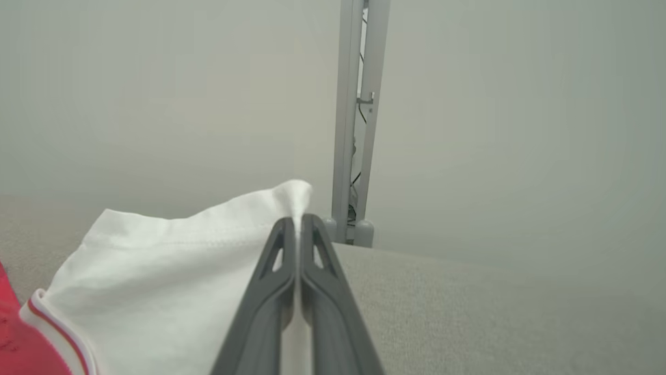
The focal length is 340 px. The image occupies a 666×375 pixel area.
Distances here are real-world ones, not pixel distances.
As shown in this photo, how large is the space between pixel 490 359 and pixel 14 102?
1.062 m

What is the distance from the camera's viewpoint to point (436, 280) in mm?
382

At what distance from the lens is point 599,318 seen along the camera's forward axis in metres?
0.347

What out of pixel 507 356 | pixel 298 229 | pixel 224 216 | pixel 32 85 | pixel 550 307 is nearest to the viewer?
pixel 298 229

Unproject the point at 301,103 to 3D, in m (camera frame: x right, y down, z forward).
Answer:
(-0.060, -0.160, 0.644)

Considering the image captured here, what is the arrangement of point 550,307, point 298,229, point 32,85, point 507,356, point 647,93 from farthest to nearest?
point 32,85 → point 647,93 → point 550,307 → point 507,356 → point 298,229

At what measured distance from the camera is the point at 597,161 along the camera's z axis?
602 mm

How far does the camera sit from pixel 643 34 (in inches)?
20.64

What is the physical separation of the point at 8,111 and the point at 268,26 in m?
0.706

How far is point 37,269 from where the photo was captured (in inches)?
14.02

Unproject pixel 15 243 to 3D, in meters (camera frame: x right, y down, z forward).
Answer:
(-0.431, 0.077, 0.406)

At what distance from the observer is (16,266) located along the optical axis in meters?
0.360

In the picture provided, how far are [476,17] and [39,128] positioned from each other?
3.174 feet

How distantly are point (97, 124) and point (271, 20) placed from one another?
0.470 meters

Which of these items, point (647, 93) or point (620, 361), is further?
point (647, 93)

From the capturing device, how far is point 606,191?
617 mm

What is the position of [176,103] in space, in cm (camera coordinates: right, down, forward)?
(-32.7, -17.6, 67.7)

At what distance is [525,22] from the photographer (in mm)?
546

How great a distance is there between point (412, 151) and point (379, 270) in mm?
320

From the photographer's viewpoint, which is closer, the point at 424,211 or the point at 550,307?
the point at 550,307

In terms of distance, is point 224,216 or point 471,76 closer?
point 224,216

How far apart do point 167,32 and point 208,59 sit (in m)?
0.095

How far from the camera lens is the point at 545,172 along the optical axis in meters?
0.623
